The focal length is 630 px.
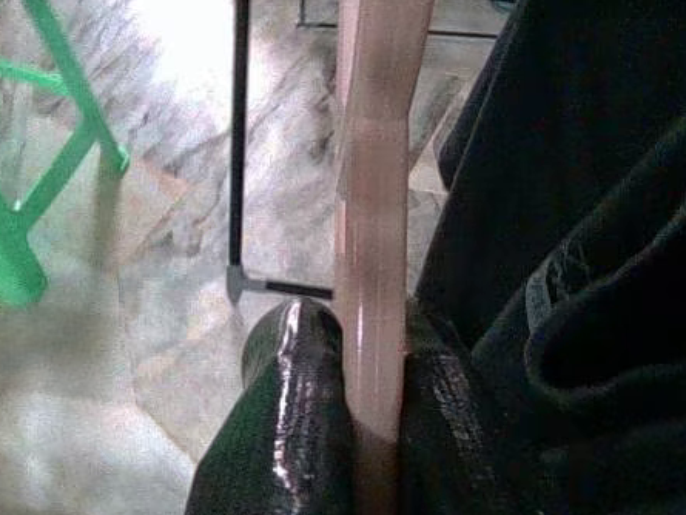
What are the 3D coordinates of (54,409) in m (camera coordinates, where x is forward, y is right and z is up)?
(0.772, -0.369, -0.194)

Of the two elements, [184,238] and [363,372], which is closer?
[363,372]

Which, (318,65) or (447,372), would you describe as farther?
(318,65)

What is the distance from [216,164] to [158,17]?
40.3cm

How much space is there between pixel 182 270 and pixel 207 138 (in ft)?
0.888

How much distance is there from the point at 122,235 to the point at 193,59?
1.366 feet

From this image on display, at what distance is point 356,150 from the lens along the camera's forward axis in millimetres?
68

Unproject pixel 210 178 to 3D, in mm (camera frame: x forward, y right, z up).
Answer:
(1010, -215, 128)

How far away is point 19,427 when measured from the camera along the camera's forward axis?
0.755 metres

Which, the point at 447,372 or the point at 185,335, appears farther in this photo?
the point at 185,335

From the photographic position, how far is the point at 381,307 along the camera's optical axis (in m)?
0.068

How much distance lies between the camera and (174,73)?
114.2 cm

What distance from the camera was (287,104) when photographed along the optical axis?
111.9 cm

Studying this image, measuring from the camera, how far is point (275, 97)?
112.4cm

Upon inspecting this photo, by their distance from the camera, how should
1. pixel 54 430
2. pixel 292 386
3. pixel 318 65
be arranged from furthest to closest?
pixel 318 65 → pixel 54 430 → pixel 292 386

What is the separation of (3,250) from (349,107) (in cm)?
82.7

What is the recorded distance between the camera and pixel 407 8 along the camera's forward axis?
0.065 metres

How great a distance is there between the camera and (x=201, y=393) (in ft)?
2.629

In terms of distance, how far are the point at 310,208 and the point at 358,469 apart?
3.046 feet

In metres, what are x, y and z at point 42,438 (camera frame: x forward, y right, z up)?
(0.751, -0.376, -0.227)

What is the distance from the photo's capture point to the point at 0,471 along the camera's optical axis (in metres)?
0.724

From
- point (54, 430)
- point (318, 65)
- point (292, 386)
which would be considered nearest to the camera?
point (292, 386)

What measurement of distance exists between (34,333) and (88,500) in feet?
0.803
